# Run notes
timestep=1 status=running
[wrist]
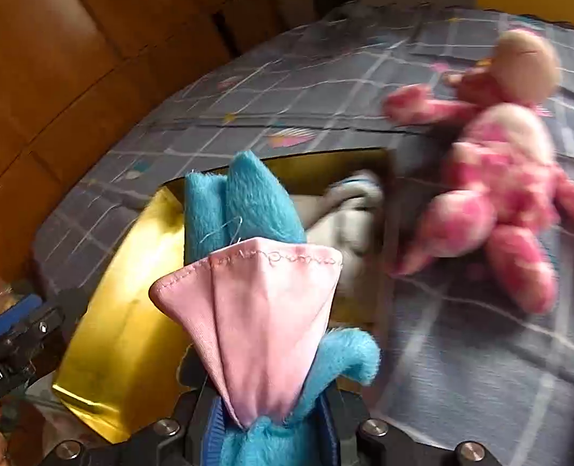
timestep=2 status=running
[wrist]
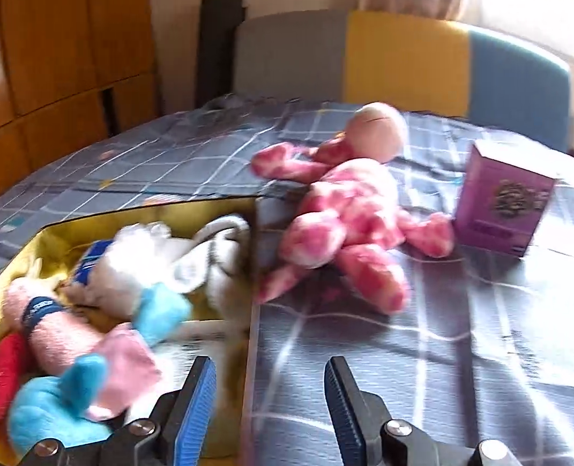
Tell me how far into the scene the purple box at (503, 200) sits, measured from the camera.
314mm
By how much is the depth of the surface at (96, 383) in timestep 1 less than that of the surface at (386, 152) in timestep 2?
92mm
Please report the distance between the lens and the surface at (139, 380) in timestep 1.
268mm
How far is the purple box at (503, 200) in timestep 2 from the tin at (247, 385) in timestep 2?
333mm
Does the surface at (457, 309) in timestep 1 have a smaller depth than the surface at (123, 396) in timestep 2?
no
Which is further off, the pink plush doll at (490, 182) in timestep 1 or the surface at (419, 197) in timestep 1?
the surface at (419, 197) in timestep 1
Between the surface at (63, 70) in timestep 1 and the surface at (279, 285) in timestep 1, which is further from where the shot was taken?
the surface at (63, 70) in timestep 1
